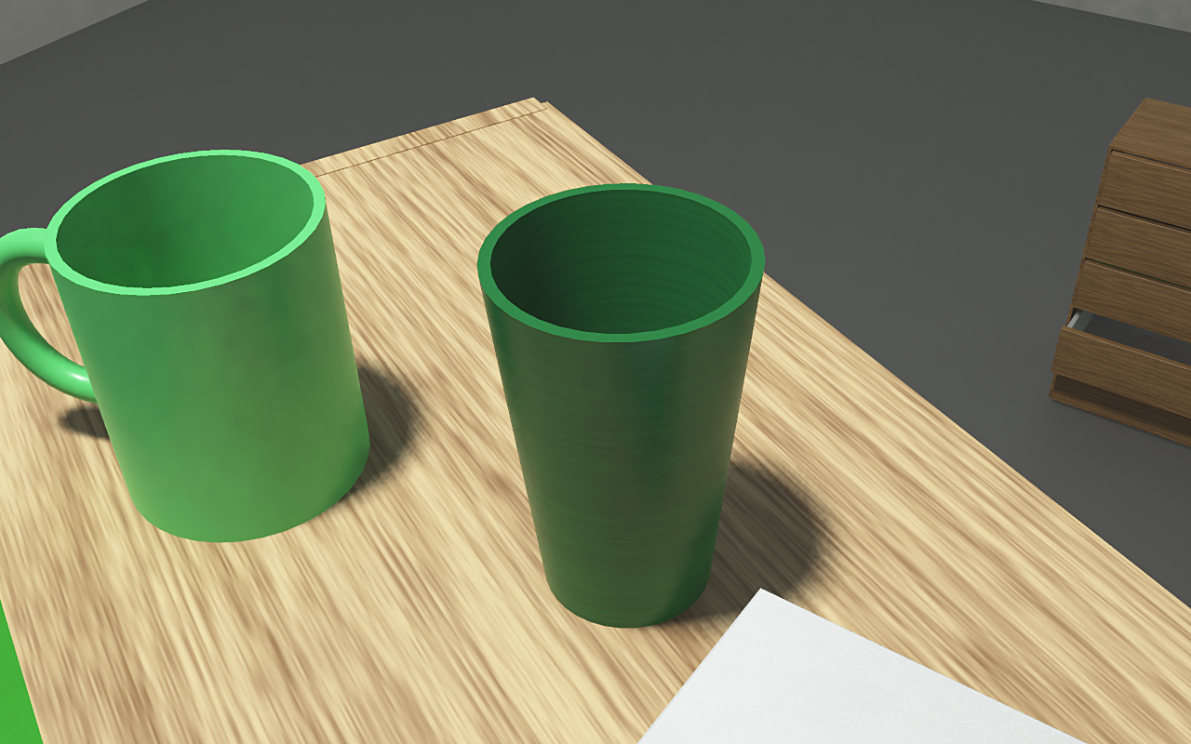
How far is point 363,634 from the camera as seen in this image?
1.111ft

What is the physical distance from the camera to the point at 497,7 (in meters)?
3.91

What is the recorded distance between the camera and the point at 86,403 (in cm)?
41.8

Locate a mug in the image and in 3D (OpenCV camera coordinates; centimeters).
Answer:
(207, 360), at (-9.8, -0.3, 32.7)

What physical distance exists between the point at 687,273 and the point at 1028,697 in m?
0.13

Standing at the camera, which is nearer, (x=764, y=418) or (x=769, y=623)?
(x=769, y=623)

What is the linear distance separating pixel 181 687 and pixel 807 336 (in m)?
0.23

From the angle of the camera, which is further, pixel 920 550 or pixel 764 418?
pixel 764 418

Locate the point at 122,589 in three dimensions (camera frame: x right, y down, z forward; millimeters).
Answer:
(-129, 59, 354)

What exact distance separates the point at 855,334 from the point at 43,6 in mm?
2615

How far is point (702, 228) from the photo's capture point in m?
0.31

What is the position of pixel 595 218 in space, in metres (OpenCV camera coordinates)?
(0.000, -0.038, 0.319)

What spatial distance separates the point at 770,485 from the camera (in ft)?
1.24

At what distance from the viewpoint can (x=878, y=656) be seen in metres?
0.25

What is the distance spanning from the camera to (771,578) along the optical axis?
349 mm

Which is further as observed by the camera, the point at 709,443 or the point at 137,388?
the point at 137,388

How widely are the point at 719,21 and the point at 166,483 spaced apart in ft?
11.86

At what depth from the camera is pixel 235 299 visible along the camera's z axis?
32.1 cm
